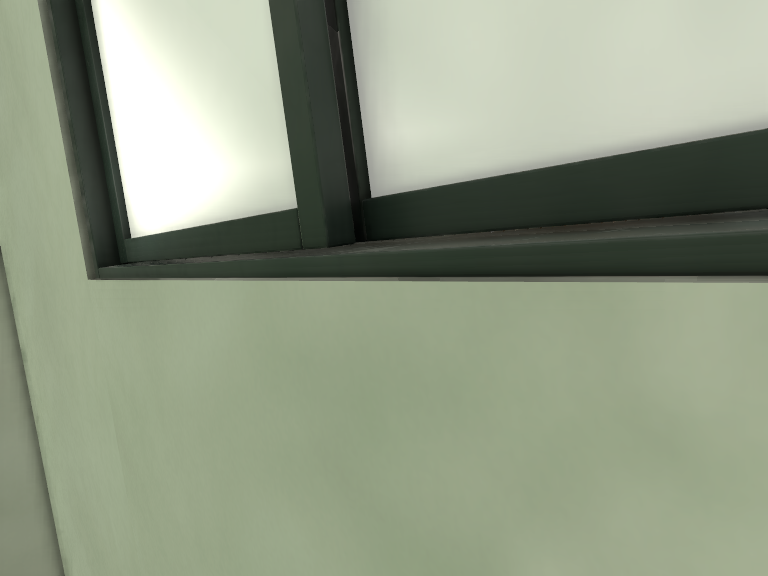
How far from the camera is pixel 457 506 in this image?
0.288 metres

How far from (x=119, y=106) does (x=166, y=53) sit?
0.578ft

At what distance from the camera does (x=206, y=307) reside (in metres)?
0.494

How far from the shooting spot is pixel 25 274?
1.225 m

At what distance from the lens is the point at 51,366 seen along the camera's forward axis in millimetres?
1162

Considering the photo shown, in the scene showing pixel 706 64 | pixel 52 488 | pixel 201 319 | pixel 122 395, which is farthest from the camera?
pixel 52 488

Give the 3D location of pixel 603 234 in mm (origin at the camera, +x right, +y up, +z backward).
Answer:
(84, 21, -235)

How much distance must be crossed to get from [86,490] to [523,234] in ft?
3.465

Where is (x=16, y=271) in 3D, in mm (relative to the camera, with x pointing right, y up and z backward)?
(-792, 36, -1319)

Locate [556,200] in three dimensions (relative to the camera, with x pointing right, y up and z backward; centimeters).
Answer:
(8.6, 4.3, -30.4)

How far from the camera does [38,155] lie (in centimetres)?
92.4

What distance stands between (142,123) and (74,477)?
0.799 meters

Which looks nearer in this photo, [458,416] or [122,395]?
[458,416]

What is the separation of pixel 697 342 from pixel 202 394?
0.439 meters

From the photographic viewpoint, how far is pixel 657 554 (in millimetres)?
209

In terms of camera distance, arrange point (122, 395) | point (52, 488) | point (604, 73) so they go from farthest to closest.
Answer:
point (52, 488)
point (122, 395)
point (604, 73)

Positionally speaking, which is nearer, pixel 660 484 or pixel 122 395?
pixel 660 484

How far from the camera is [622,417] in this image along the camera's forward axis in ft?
0.691

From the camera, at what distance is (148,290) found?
1.992ft

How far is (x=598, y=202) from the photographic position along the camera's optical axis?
28.6 cm

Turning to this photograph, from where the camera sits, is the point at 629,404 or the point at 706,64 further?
the point at 706,64

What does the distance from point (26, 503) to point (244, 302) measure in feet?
4.643

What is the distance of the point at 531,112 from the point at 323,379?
191 millimetres
